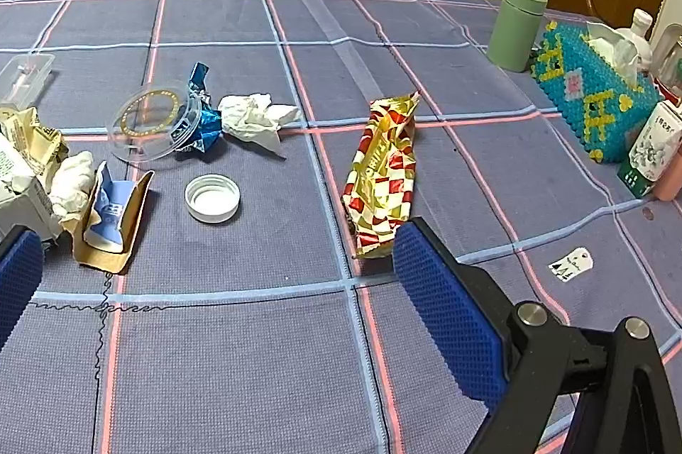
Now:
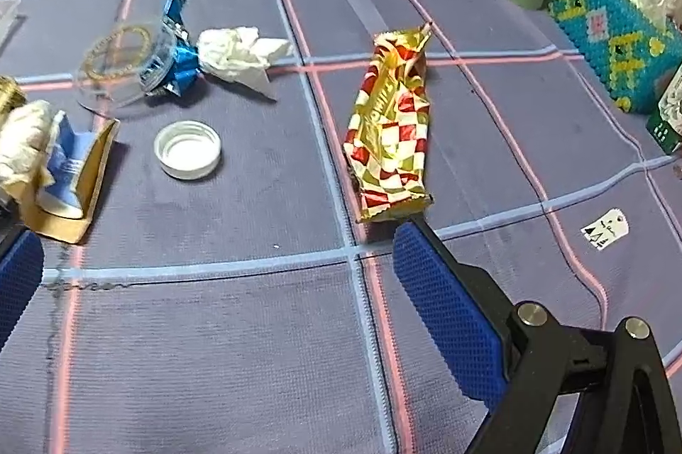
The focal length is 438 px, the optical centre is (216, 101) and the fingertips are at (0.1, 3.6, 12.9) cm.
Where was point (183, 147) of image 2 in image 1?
[207, 196]
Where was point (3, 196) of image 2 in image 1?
[57, 232]
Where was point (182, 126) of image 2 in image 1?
[207, 179]
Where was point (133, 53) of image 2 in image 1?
[162, 113]
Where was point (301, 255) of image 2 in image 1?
[307, 285]
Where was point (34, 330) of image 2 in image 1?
[83, 344]
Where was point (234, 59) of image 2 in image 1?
[251, 122]
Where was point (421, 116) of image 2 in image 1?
[408, 172]
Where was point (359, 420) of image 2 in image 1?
[355, 417]
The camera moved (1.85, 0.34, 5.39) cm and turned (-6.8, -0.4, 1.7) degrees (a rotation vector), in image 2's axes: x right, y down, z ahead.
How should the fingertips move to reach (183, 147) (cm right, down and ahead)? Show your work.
Same point in image 1: (207, 196)
Lens distortion: small
Corrected for the turn = (207, 196) rotated by (6.8, 0.4, -1.7) degrees = (212, 143)
Disparity in x = 212 − 183 = 29 px
Pixels from centre = 212 − 216 = -4 px
Depth = (focal length × move right − pixels from centre × move ahead) / disparity = (438 × 1.85 − (-4) × 5.39) / 29 = (810.3 − (-21.56)) / 29 = 831.86 / 29 = 28.7 cm
Right of the camera = (x − centre x) × depth / focal length = (183 − 216) × 28.7 / 438 = -2.2 cm
Down from the camera = (y − centre y) × depth / focal length = (147 − 101) × 28.7 / 438 = 3.0 cm
Offset = (right, down, depth) − fingertips = (-2.2, 3.0, 28.7) − (0.1, 3.6, 12.9) = (-2.3, -0.6, 15.8) cm
Between the fingers? no
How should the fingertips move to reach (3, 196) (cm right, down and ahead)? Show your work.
Same point in image 1: (57, 232)
Lens distortion: too large to triangulate
Depth by eye ≈ 22.7 cm
Right of the camera ≈ -12.3 cm
Down from the camera ≈ 5.5 cm
Offset = (right, down, depth) − fingertips = (-12.3, 5.5, 22.7) − (0.1, 3.6, 12.9) = (-12.4, 1.9, 9.8) cm
Between the fingers? no
